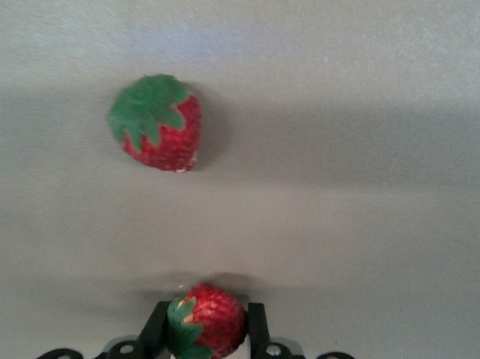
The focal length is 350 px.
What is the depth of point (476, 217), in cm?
14.5
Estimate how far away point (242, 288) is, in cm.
15.8
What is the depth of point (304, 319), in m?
0.163
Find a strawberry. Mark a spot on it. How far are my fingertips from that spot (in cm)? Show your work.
Where the fingertips would meet: at (211, 322), depth ≈ 16.4 cm
Strawberry: at (154, 119), depth ≈ 10.8 cm
Ahead = object depth - fingertip depth = 10.8 - 16.4 = -5.6 cm
Right of the fingertips ≈ -1.4 cm
Down from the fingertips ≈ -8.4 cm
Total distance = sqrt(ahead^2 + right^2 + down^2) = sqrt((-5.6)^2 + (-1.4)^2 + (-8.4)^2) = 10.2 cm
